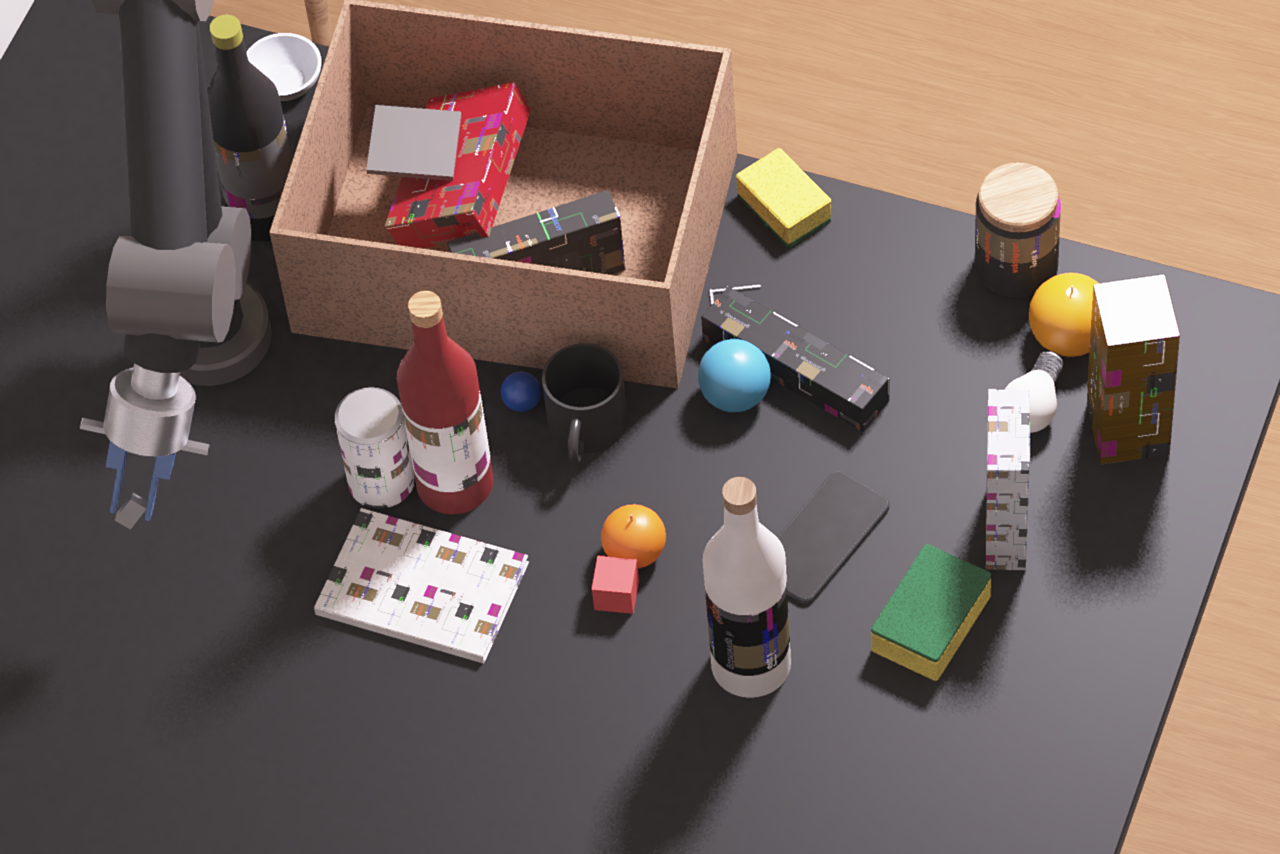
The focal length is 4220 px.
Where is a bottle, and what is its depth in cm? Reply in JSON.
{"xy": [746, 598], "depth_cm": 385.6}
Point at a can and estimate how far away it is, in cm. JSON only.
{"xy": [375, 447], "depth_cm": 405.4}
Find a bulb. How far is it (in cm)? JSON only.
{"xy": [1040, 389], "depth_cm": 411.8}
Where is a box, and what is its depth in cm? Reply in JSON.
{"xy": [475, 171], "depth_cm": 422.3}
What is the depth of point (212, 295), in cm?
381.2
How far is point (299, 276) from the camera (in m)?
4.18
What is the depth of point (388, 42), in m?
4.33
